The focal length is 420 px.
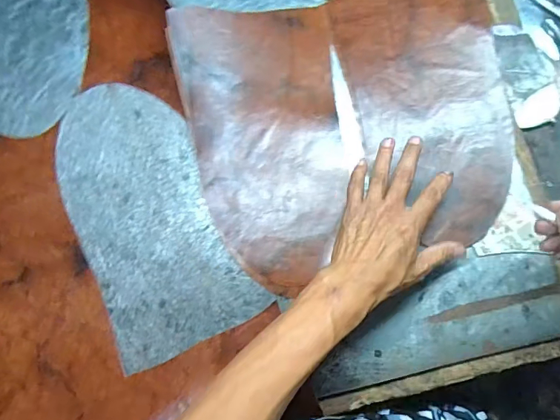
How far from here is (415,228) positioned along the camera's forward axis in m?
0.38

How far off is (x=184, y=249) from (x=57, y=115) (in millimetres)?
216

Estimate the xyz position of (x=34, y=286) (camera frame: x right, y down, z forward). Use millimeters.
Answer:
(-265, 84, 467)

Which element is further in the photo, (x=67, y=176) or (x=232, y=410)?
(x=67, y=176)

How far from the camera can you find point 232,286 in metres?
0.45

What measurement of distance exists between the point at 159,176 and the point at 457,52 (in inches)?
14.37

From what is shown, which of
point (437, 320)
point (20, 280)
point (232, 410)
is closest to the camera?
point (232, 410)

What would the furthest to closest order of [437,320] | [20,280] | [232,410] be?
[20,280]
[437,320]
[232,410]

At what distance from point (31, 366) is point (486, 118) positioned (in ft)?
1.84

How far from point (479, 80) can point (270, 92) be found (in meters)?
0.24

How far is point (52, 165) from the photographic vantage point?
0.50m

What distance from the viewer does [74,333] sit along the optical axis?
18.08 inches

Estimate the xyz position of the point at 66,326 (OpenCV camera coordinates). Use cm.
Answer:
(-23.0, 12.8, 46.2)

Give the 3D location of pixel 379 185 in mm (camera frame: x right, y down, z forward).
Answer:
(100, -24, 412)

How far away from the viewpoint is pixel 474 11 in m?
0.48

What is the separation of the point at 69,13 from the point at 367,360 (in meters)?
0.53

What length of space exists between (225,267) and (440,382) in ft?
0.85

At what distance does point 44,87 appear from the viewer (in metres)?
0.51

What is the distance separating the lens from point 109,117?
497mm

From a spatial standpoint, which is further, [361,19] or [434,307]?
[361,19]

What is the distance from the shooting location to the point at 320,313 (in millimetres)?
339

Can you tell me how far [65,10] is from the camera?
0.53 meters
